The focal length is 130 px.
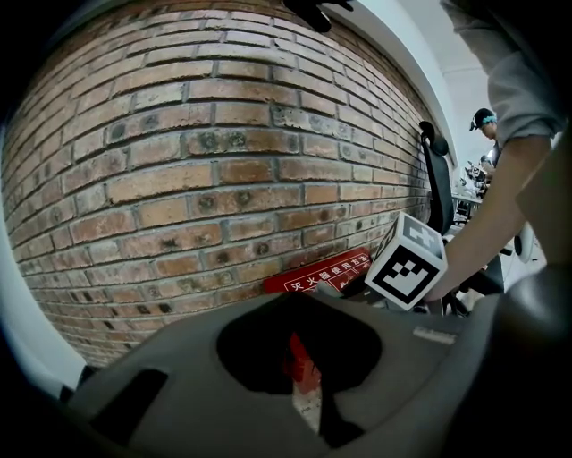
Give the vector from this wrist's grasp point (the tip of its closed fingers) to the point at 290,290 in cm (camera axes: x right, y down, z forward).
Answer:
(-0.4, 8.7, 17.4)

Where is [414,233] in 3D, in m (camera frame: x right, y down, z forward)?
(0.135, 0.006, 0.114)

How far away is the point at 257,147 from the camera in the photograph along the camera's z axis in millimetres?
250

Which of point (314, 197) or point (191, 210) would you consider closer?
point (191, 210)

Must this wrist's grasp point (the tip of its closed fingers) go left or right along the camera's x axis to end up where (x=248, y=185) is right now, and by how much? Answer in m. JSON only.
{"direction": "left", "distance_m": 0.091}

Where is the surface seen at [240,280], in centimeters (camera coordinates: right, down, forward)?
(-12.0, 13.4, 31.7)

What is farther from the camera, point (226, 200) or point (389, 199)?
point (389, 199)

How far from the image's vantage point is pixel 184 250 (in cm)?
24.2

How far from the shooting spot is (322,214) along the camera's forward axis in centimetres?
36.5

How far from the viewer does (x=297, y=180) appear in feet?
1.00

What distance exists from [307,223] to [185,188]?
0.943 ft

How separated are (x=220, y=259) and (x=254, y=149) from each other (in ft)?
0.82

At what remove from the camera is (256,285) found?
0.34 metres

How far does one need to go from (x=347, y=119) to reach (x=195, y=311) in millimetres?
689

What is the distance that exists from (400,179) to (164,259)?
2.991ft

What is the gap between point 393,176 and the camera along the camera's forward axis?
48.6cm

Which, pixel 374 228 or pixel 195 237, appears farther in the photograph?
pixel 374 228

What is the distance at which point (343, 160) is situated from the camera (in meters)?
0.35

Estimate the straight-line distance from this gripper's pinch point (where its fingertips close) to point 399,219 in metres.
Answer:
0.14

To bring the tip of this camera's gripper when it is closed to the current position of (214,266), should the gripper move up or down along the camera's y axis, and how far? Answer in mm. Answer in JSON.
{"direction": "down", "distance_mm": 35}

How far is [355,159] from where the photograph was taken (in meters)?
0.37

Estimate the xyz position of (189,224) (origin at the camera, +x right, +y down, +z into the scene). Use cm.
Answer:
(-19.7, -0.7, 23.5)

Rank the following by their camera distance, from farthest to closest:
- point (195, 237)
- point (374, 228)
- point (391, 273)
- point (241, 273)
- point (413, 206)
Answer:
point (413, 206), point (374, 228), point (241, 273), point (195, 237), point (391, 273)

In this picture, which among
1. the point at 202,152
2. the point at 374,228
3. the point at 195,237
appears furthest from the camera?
the point at 374,228

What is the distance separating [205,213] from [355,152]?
439 millimetres

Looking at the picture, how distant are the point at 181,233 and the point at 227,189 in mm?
130

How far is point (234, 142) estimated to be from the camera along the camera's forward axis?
229 millimetres
